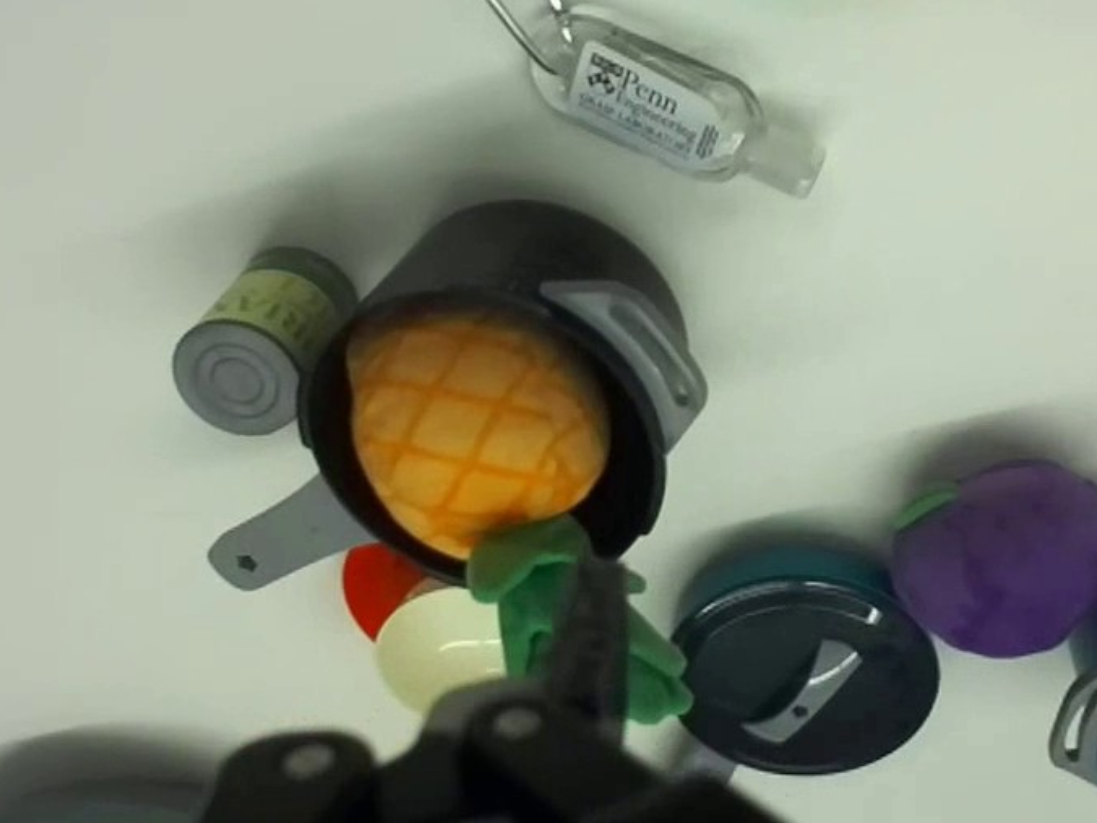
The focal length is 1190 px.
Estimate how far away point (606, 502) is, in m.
0.39
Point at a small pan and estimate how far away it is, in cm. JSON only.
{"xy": [523, 257], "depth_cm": 36.4}
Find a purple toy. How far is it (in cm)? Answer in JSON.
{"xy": [1013, 538], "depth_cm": 42.1}
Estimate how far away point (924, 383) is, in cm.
44.8
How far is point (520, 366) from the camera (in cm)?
36.0
